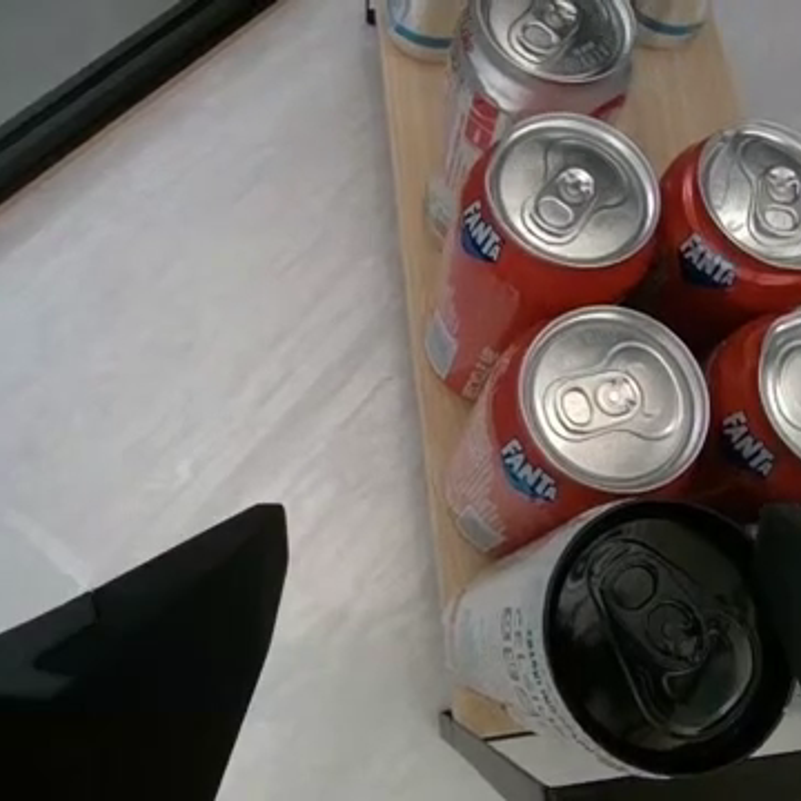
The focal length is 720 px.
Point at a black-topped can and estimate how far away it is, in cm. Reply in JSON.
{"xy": [608, 630], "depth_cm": 14.6}
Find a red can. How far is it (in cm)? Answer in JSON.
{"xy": [555, 230], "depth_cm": 21.2}
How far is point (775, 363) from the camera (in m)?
0.207
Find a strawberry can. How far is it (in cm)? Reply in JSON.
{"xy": [584, 434], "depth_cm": 19.3}
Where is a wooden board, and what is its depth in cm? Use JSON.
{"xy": [681, 103], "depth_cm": 39.1}
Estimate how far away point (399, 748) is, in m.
0.312
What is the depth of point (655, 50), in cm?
39.8
